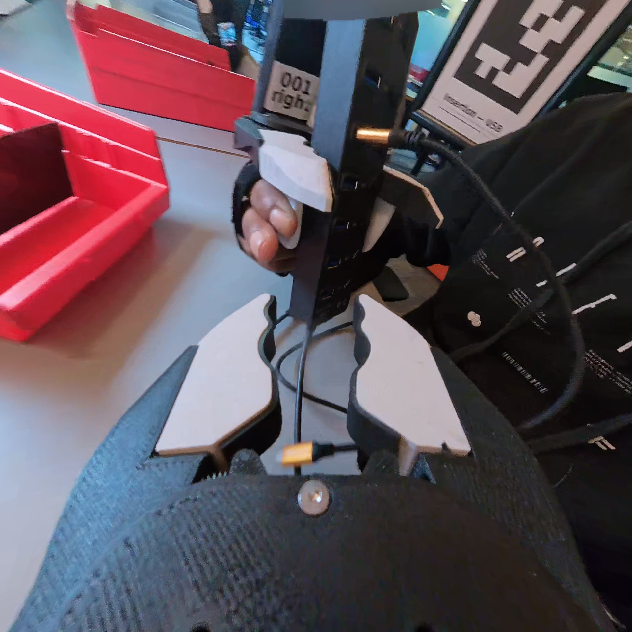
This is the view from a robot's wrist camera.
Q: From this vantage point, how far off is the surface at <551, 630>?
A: About 3.6 cm.
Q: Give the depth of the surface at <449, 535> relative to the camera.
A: About 4.5 cm.
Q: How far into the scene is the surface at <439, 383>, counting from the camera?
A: About 7.9 cm.
